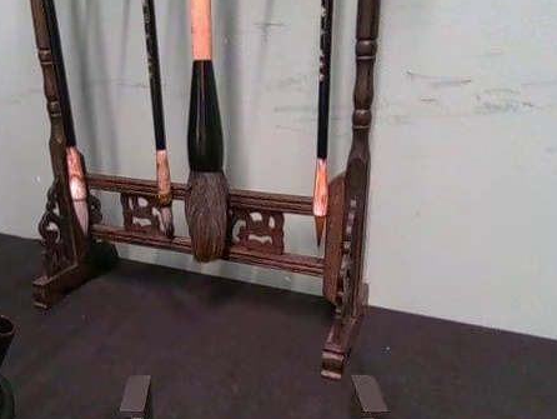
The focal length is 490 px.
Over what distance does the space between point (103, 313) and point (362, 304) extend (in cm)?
21.4

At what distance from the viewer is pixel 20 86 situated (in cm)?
48.2

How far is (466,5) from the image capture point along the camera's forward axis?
1.055 feet

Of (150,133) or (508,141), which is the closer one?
(508,141)

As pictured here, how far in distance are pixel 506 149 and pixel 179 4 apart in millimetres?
263

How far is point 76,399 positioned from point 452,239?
0.930ft

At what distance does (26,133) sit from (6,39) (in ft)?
0.31

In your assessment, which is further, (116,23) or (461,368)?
(116,23)

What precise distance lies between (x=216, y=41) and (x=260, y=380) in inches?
10.06

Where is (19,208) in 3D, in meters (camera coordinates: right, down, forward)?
(-0.300, -0.002, 0.542)

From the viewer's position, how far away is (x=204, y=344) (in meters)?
0.36

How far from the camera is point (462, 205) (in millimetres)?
360

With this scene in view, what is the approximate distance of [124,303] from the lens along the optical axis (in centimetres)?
41.3

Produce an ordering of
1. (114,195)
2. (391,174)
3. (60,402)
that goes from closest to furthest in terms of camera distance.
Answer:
(60,402) → (391,174) → (114,195)

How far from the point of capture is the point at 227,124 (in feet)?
1.33

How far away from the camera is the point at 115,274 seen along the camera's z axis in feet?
1.51

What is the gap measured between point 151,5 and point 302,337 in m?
0.26

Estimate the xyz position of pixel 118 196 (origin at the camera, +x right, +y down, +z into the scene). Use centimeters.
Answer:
(-15.7, -1.2, 47.0)

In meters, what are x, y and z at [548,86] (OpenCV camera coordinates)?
(0.164, -0.074, 0.320)

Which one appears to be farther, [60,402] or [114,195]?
[114,195]

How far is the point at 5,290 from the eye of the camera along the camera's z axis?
0.43m

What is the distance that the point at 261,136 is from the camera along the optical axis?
1.314 ft

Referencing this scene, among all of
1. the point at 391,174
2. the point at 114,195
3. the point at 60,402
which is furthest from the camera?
the point at 114,195
